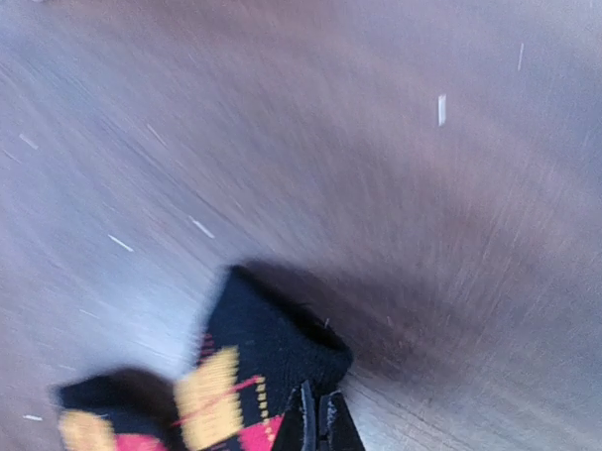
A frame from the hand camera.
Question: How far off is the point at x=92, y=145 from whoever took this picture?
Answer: The point at x=92, y=145 sits about 16.7 cm away.

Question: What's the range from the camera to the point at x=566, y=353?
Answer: Roughly 10.9 cm.

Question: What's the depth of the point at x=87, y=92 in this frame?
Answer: Depth: 17.4 cm.

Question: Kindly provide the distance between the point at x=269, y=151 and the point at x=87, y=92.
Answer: About 13.6 cm apart.

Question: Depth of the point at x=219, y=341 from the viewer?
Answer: Estimated at 13.5 cm.

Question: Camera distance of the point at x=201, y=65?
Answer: About 15.6 cm.

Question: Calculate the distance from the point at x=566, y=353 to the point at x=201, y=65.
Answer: It comes to 22.5 cm.

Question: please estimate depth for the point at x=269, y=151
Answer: 14.4 cm from the camera.

